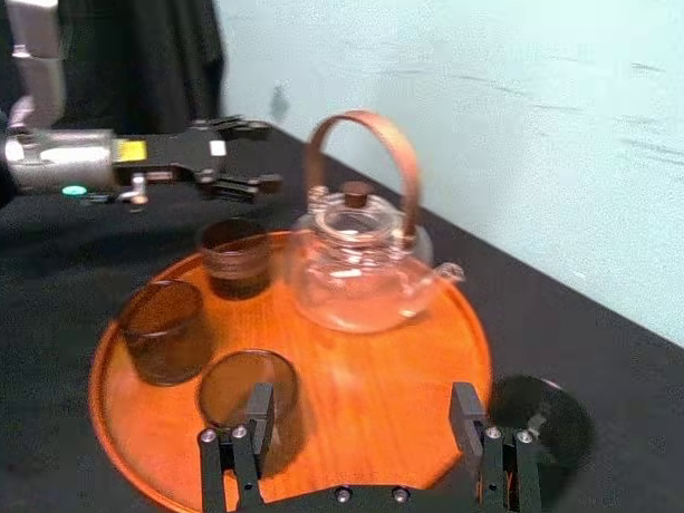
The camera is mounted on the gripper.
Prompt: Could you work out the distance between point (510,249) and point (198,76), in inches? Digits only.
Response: 33.8

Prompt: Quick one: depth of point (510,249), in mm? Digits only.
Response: 534

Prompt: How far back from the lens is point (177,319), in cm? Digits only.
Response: 39.0

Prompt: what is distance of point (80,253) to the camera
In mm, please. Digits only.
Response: 519

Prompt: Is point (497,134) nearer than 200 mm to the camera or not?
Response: no

